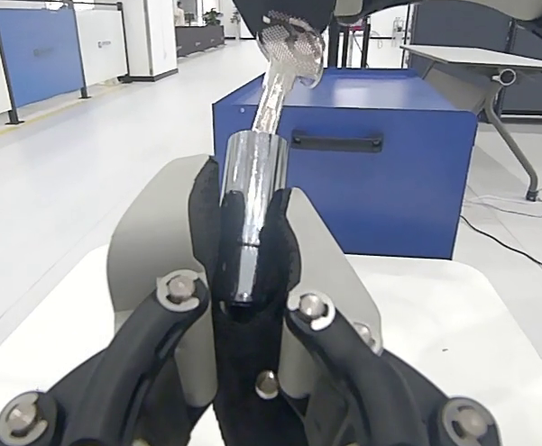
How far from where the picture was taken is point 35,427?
68 millimetres

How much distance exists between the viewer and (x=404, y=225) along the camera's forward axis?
71.2 centimetres

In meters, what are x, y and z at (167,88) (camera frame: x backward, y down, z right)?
(-5.622, -1.795, -1.386)

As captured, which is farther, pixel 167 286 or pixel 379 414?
pixel 167 286

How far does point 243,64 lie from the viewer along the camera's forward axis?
665.2 cm

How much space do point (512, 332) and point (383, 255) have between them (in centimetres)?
24.8

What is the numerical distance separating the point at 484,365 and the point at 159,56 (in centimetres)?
651.6

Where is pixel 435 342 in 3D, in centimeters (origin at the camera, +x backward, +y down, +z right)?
(-50.5, 13.6, 18.6)

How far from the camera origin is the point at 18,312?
1.48 meters

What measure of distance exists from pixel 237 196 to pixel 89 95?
19.749ft

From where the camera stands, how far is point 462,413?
0.253ft

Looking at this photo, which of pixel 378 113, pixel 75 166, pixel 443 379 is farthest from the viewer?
pixel 75 166

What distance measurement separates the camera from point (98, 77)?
554.5 cm

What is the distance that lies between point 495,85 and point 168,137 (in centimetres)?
236.3

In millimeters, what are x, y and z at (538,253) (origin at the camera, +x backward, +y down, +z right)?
(-1940, 134, 1178)

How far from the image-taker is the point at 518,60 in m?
2.27

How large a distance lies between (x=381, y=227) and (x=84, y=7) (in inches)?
232.46

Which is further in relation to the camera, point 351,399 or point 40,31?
point 40,31

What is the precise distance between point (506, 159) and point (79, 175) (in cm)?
295.1

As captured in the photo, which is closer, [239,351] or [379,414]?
[379,414]

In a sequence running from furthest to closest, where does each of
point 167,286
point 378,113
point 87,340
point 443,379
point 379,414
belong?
point 378,113
point 87,340
point 443,379
point 167,286
point 379,414

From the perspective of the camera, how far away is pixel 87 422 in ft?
0.22

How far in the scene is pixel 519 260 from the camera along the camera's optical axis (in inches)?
74.14
